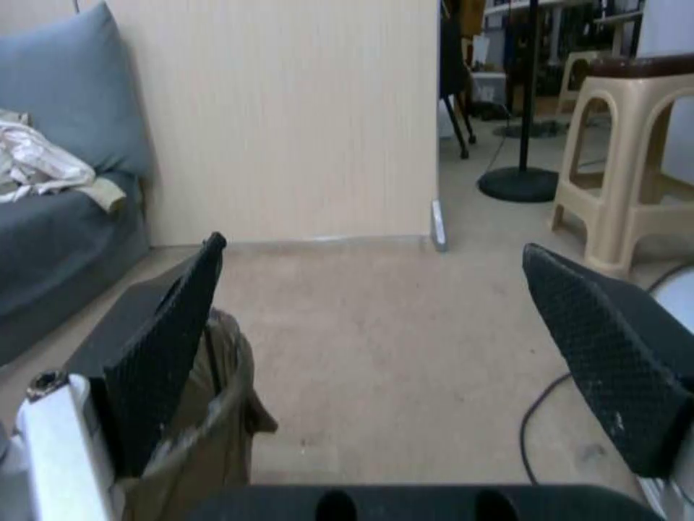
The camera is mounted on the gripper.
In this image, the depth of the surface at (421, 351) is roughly 0.83 meters.
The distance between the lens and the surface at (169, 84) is 1.28 meters.
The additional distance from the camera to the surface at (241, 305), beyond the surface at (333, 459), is 0.44 meters.
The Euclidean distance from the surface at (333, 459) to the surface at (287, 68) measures 1.00 meters.
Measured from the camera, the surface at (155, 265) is 1.35 meters away.
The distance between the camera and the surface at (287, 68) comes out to 1.23 meters.
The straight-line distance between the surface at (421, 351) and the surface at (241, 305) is 0.55 meters.
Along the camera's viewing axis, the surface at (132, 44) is 1.25 meters out.
